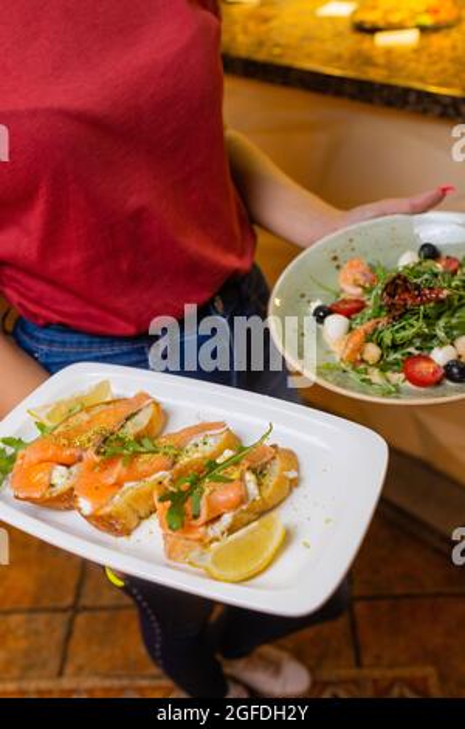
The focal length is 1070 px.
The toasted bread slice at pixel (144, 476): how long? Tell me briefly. close to 0.11 meters
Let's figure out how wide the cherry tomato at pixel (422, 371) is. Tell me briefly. Somewhere near 0.03 meters.
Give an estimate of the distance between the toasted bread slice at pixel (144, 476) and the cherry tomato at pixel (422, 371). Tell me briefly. About 0.20 meters.
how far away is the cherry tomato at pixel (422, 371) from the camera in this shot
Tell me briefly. 0.72 meters, roughly.
